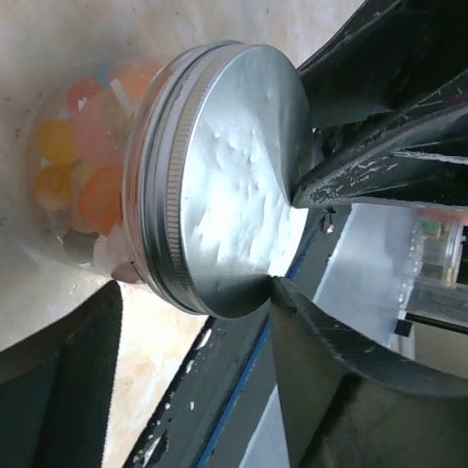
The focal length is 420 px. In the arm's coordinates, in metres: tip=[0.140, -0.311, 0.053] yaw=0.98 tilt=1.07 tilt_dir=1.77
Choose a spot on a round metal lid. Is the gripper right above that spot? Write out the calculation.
Round metal lid: at (232, 134)
Spot straight below the gripper: (195, 288)
Error right in the picture ≈ -0.013 m (measured parallel to the ground, though from here the point appears right of the landing spot)
Error up in the picture ≈ 0.052 m
Picture right, in the arm's axes = (cos(yaw), sin(yaw)) = (cos(0.98), sin(0.98)) = (0.557, 0.830)
Picture up, in the arm's axes = (-sin(yaw), cos(yaw)) = (-0.830, 0.557)
Move = error right × picture right + error up × picture up = -0.013 × (0.557, 0.830) + 0.052 × (-0.830, 0.557) = (-0.050, 0.018) m
New position = tip + move = (0.140, -0.311) + (-0.050, 0.018) = (0.090, -0.293) m
Distance to move = √((-0.050)² + 0.018²) = 0.053 m
Lined up (within 0.02 m)? 0.053 ≥ 0.02, so no
